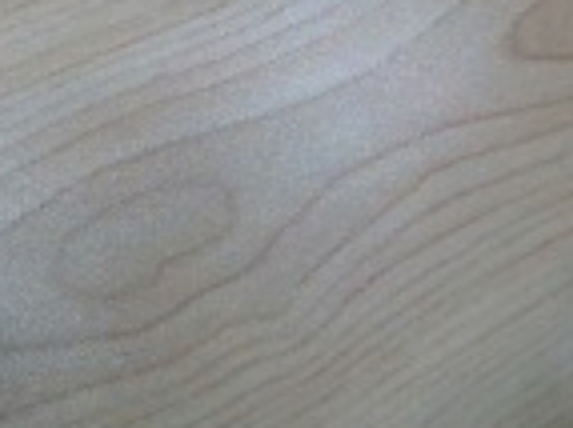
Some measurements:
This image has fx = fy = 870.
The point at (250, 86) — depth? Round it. around 13 cm
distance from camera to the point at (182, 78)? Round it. around 12 cm
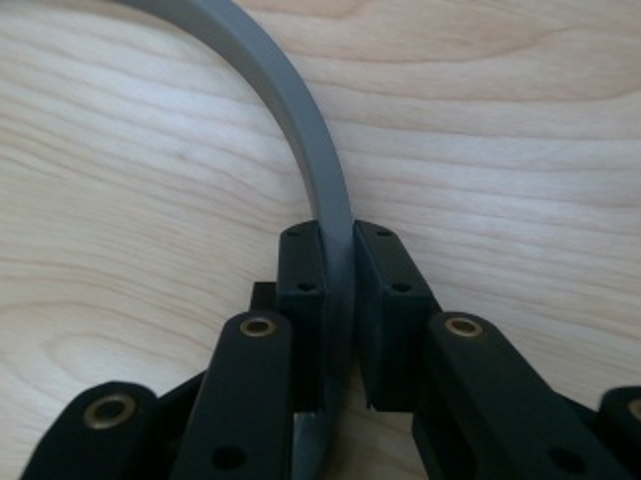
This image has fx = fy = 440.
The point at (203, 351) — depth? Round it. around 11 cm
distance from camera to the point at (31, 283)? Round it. around 11 cm
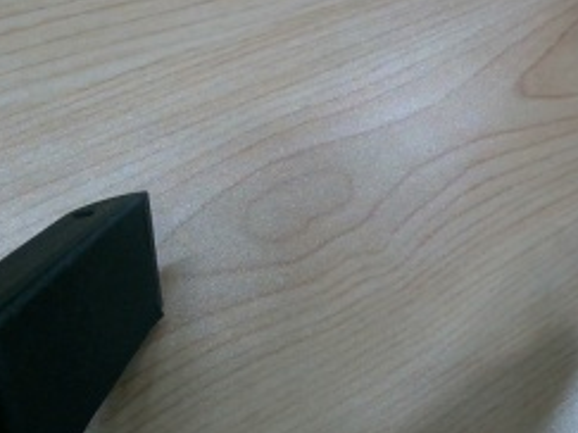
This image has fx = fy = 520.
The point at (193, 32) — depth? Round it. around 13 cm
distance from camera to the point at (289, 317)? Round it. around 10 cm
